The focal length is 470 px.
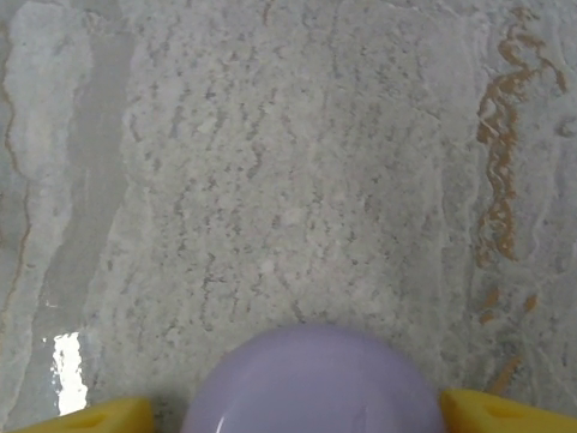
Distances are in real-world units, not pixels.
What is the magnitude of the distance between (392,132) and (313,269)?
40mm

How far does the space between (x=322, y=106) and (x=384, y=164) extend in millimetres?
22

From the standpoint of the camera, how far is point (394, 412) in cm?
7.8

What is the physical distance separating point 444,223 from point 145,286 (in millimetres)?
70

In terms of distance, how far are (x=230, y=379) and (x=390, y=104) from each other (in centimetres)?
7.7

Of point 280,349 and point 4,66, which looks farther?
point 4,66

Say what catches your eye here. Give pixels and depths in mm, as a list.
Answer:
- lavender case (314,430): 76 mm

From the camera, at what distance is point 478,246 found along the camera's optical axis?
0.11 m

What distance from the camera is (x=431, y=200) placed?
11.1 centimetres

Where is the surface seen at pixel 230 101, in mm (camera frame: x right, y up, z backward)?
(-14, 29, -118)

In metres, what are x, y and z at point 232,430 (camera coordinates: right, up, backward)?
(-0.009, -0.035, -0.076)

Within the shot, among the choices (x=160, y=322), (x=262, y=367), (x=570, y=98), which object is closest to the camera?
(x=262, y=367)

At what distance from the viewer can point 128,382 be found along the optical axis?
9.7 centimetres

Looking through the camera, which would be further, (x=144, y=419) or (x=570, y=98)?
(x=570, y=98)

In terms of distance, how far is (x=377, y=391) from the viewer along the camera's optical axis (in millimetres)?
79

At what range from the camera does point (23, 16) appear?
0.12 m

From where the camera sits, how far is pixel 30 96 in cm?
11.7

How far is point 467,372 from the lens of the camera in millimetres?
99
